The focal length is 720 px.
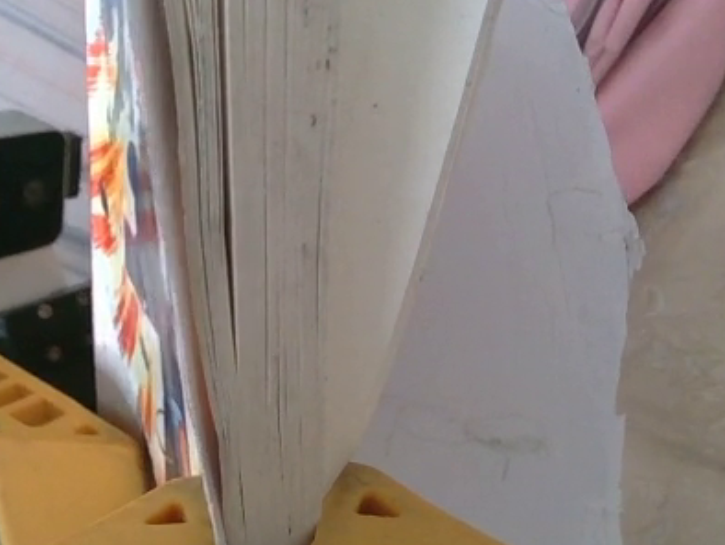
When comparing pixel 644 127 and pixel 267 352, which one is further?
pixel 644 127

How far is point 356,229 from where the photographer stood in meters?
0.09

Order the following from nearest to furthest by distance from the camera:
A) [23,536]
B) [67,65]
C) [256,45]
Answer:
1. [256,45]
2. [23,536]
3. [67,65]

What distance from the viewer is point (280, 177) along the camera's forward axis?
0.07m

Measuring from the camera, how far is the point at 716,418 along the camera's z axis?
272mm

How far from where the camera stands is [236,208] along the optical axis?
7.2 cm

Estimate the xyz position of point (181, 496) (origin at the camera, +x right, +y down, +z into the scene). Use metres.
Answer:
(-0.021, 0.026, 0.083)

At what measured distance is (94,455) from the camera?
13.0cm

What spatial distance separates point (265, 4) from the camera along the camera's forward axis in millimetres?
68

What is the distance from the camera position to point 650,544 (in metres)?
0.28

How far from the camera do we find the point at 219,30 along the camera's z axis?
0.219 feet

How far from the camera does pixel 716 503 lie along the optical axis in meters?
0.26

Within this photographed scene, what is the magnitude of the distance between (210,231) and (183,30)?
0.02 metres

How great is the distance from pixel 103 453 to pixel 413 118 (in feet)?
0.28

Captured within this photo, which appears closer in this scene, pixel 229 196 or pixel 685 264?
pixel 229 196

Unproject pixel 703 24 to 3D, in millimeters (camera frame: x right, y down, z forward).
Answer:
(142, -104, 314)

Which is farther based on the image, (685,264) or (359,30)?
(685,264)

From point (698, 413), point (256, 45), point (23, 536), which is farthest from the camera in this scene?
point (698, 413)

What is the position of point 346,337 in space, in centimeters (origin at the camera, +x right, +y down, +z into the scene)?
(-0.2, 0.8, 9.1)

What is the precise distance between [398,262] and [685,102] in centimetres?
26.6

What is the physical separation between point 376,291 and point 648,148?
25.9 centimetres

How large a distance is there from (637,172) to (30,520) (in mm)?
275
